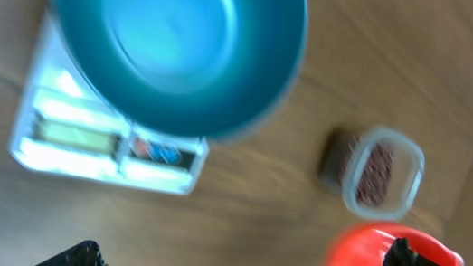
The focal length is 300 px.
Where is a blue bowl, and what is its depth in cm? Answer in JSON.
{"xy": [188, 55], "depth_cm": 24.5}
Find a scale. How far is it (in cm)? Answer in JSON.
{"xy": [76, 140], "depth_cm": 23.6}
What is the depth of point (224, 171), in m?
0.342
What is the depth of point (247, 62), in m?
0.259
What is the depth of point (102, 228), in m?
0.282
